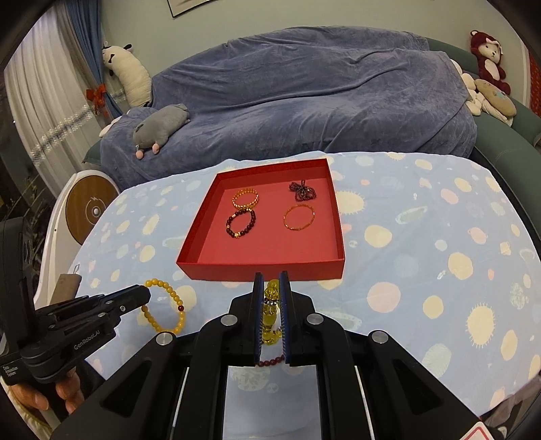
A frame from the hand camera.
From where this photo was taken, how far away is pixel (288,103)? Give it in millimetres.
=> 976
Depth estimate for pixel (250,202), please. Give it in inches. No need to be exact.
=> 17
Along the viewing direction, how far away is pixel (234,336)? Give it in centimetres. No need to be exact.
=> 7
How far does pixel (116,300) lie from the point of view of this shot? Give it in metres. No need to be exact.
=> 0.13
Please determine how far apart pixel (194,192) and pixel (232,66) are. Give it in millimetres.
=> 1086
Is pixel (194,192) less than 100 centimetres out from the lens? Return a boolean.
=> true
